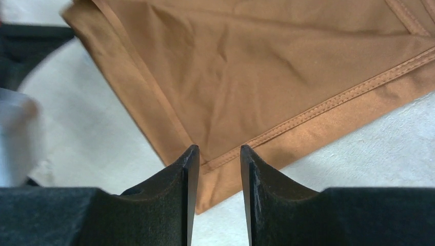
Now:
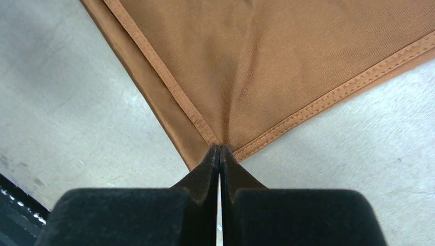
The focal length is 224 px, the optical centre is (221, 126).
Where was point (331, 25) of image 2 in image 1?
[289, 103]
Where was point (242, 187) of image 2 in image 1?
on the gripper
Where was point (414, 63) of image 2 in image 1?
[356, 126]
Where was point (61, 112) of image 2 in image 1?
[108, 167]
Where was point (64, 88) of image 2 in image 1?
[110, 150]
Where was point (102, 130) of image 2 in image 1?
[136, 179]
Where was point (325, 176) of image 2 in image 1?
hidden
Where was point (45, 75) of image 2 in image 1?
[98, 142]
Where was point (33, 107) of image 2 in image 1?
[90, 164]
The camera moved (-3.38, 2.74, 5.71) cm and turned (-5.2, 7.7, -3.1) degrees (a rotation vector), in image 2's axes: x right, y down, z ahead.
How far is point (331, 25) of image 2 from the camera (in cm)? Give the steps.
Same point in image 1: (289, 103)
Lens distortion: small
Without the rotation = (289, 103) rotated by (5.2, -7.7, 3.1) degrees = (260, 86)
Disparity in x = 260 - 331 = -71 px
Pixels from centre = 260 - 221 = 39 px
Depth = (focal length * move right - pixels from centre * move ahead) / disparity = (224 * (-3.38) - 39 * 5.71) / (-71) = (-757.12 - 222.69) / (-71) = -979.81 / (-71) = 13.8 cm
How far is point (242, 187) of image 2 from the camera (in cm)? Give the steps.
Same point in image 1: it moves with the camera, so can't triangulate
Depth by eye: about 8.0 cm
